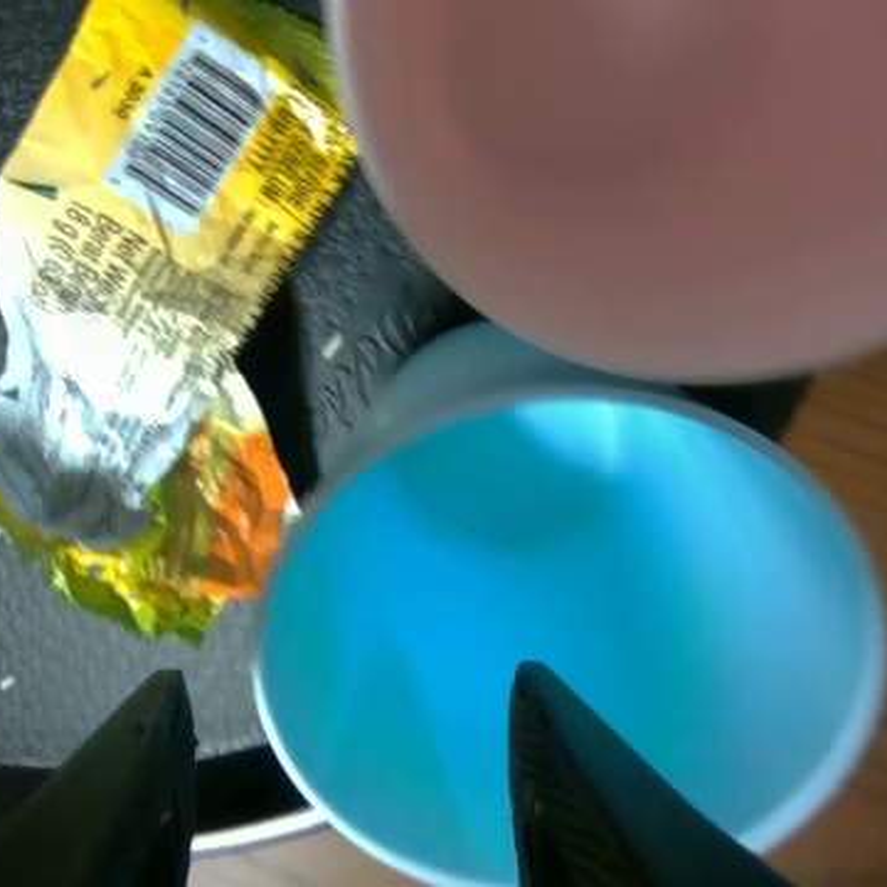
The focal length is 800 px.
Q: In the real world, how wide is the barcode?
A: 1.7cm
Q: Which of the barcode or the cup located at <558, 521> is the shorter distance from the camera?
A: the barcode
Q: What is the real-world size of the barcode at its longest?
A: 3.2cm
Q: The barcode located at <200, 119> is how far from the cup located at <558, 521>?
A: 11.1cm
